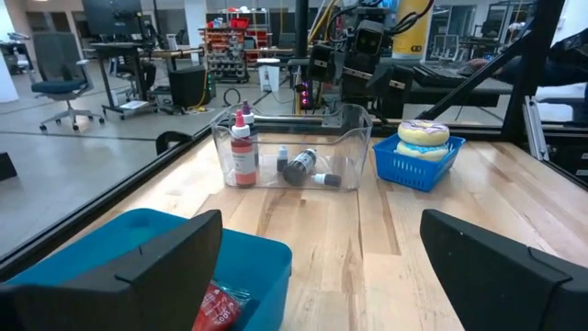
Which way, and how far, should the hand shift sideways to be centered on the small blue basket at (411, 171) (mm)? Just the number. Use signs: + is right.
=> 170
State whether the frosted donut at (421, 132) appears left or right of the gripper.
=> right
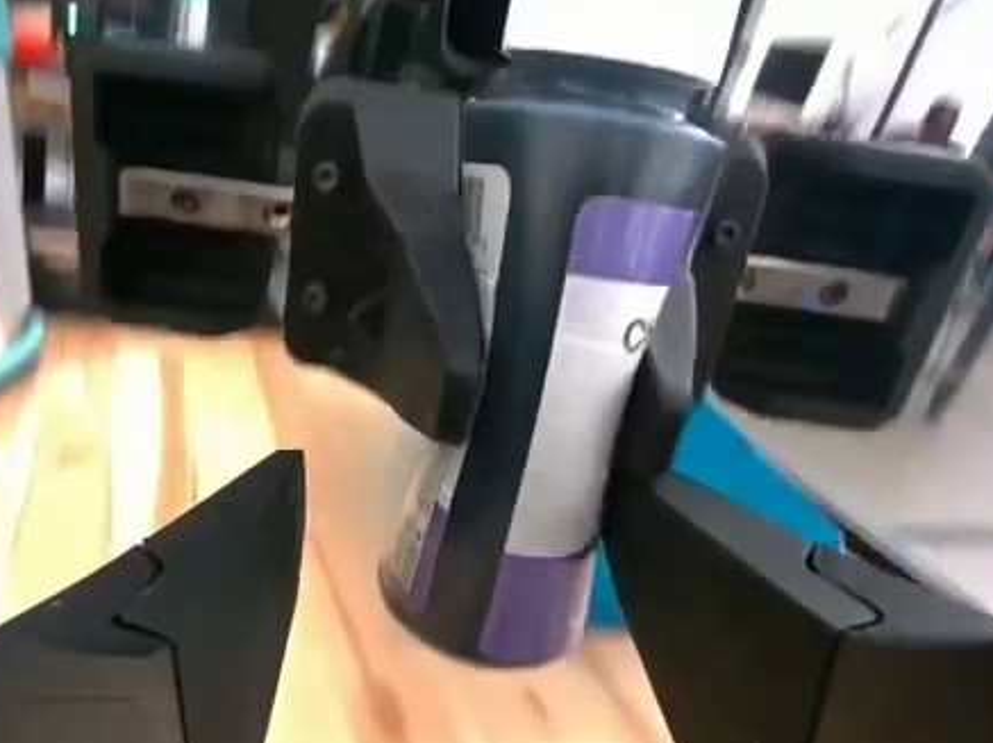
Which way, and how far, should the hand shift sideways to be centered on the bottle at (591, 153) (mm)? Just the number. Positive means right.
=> 12
